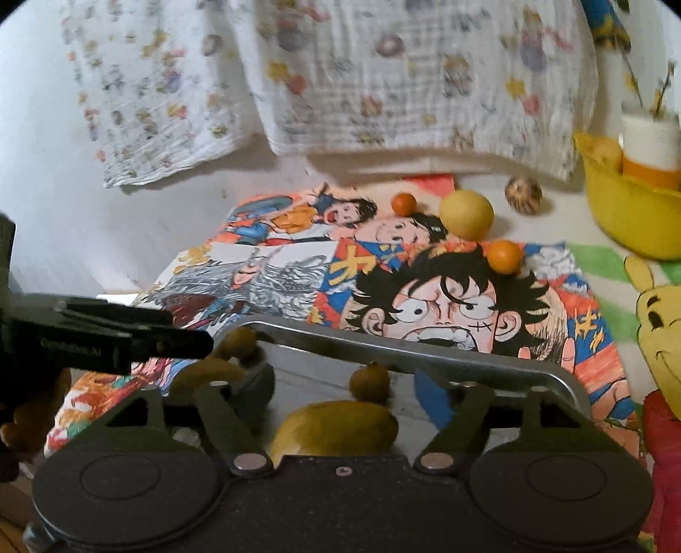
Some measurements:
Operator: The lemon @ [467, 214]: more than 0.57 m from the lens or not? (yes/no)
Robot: no
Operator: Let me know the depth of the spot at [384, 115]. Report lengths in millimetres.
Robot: 373
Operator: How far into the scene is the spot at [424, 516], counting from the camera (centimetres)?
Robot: 4.1
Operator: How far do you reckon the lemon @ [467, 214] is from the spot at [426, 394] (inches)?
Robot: 9.9
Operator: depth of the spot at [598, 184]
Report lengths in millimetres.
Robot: 252
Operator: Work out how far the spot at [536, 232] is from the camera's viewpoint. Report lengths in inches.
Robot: 12.8
